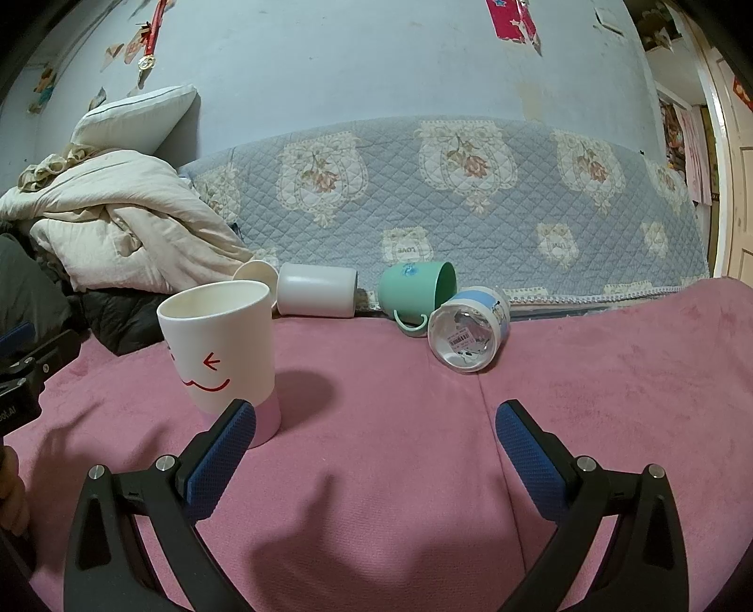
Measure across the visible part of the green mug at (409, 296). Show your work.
True span ≈ 9.2 cm
Opposite edges: (393, 318), (435, 262)
Span in pixels = √((435 - 393)² + (318 - 262)²) = 70 px
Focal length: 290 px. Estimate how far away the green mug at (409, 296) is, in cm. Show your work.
Distance = focal length × true span / span in pixels = 290 × 9.2 / 70 = 38.1 cm
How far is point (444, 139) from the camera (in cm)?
46.7
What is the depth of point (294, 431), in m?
0.200
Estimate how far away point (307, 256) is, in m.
0.533
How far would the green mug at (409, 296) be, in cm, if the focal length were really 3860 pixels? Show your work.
Distance = focal length × true span / span in pixels = 3860 × 9.2 / 70 = 507.3 cm
